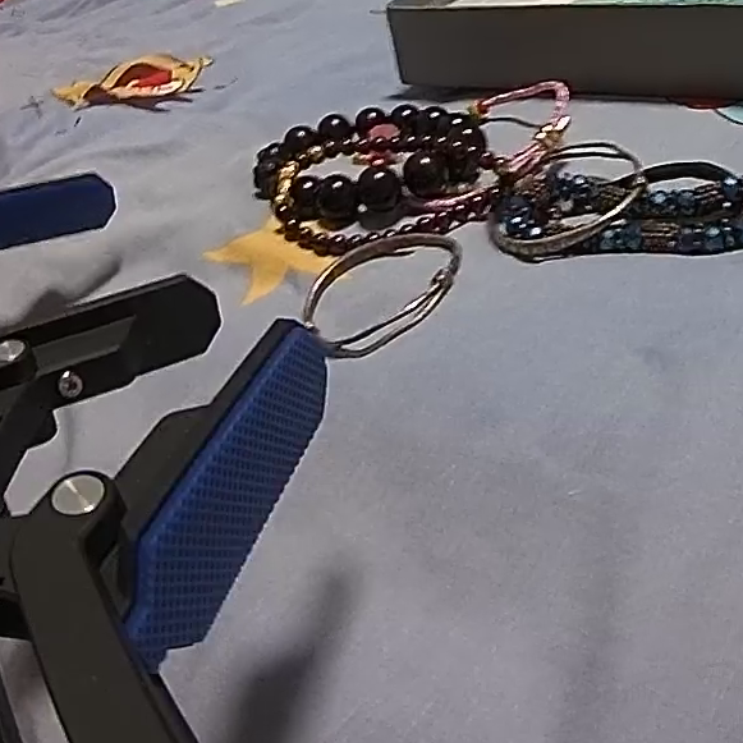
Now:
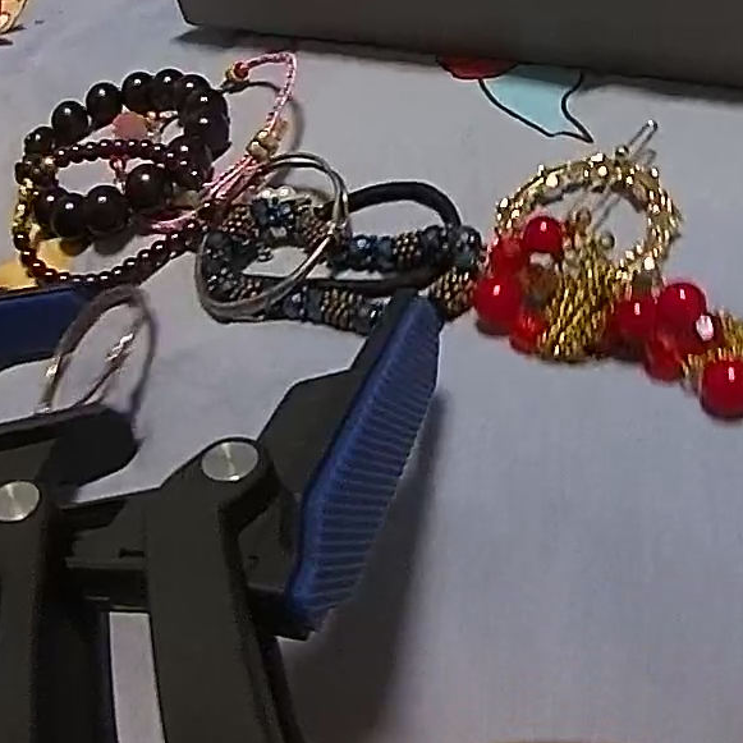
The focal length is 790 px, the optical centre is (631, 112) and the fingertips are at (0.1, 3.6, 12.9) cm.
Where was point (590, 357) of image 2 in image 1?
out of view
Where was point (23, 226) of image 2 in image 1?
[287, 207]
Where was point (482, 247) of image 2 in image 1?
out of view
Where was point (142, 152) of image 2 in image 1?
[412, 147]
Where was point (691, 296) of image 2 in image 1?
out of view
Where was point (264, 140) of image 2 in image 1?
[548, 134]
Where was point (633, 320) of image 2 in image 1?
out of view
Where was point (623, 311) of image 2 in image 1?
out of view
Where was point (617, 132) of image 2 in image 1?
out of view
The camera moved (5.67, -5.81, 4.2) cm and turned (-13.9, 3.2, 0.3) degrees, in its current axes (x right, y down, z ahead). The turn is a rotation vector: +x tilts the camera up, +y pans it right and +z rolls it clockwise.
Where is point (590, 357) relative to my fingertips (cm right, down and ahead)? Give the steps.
Match in image 1: out of view, so can't triangulate
Depth by eye ≈ 14.2 cm
Right of the camera ≈ -0.8 cm
Down from the camera ≈ 4.6 cm
Offset = (right, down, depth) − fingertips = (-0.8, 4.6, 14.2) − (0.1, 3.6, 12.9) = (-0.9, 1.0, 1.3) cm
Between the fingers? maybe
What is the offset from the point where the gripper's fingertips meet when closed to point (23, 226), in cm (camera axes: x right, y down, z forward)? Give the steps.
Match in image 1: (287, 207)
Lens distortion: too large to triangulate
Depth by eye ≈ 17.6 cm
Right of the camera ≈ -17.6 cm
Down from the camera ≈ 3.3 cm
Offset = (right, down, depth) − fingertips = (-17.6, 3.3, 17.6) − (0.1, 3.6, 12.9) = (-17.7, -0.3, 4.7) cm
Between the fingers? no
